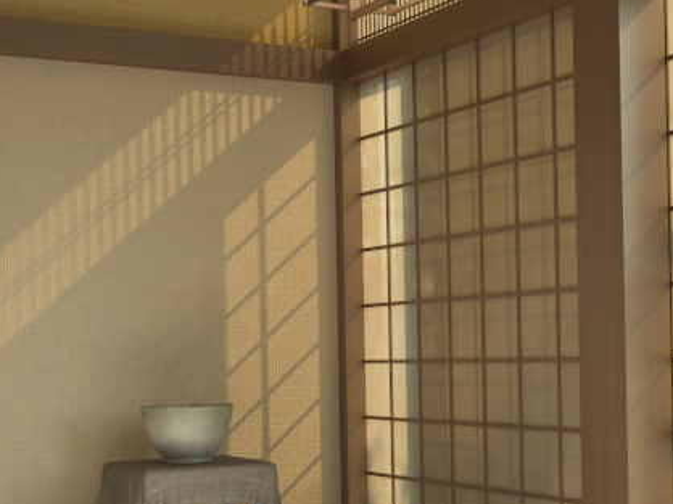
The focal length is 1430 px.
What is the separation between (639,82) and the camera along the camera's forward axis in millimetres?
4648

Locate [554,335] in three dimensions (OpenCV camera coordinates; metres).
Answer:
(0.78, 0.30, 5.08)

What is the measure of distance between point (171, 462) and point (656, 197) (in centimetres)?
219

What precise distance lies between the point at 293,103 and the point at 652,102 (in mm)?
2160

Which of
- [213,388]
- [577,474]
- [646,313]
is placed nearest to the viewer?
[646,313]

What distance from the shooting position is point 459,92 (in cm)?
571

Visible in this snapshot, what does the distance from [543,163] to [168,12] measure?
1.92 meters

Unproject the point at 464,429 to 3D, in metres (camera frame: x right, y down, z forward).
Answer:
(0.51, 0.70, 5.63)

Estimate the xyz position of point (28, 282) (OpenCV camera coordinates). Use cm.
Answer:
(-123, 13, 587)

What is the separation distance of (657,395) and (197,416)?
184 centimetres

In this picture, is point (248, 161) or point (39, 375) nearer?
point (39, 375)

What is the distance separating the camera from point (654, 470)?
457 centimetres

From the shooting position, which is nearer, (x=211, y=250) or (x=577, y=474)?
(x=577, y=474)

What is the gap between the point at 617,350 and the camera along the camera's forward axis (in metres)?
4.59

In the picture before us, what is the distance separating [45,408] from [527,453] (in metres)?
1.98

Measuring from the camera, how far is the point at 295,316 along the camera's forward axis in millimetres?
6370

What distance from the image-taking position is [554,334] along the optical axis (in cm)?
508

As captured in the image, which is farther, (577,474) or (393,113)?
(393,113)

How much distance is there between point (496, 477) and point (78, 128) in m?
2.23

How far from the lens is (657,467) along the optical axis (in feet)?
15.0

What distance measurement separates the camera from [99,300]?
5.99m

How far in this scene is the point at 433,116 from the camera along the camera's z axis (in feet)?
19.3

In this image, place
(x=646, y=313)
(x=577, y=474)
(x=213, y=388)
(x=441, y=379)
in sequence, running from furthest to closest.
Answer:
(x=213, y=388) > (x=441, y=379) > (x=577, y=474) > (x=646, y=313)
